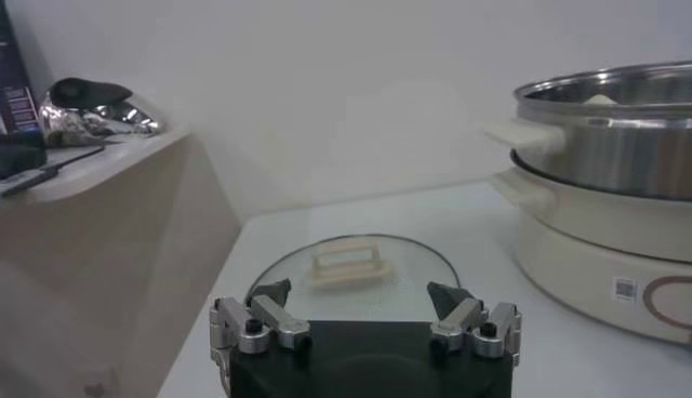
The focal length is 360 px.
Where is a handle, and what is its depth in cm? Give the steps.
Pixel: (522, 134)
Endpoints: (482, 128), (564, 141)
Apparent size = √((564 - 482)² + (141 - 128)²) = 83 px
Actual size ≈ 8.4 cm
Distance from the camera = focal length · actual size / apparent size = 360 · 8.4 / 83 = 36.4 cm
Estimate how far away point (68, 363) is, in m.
0.90
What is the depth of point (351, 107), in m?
0.68
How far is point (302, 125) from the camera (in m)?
0.69
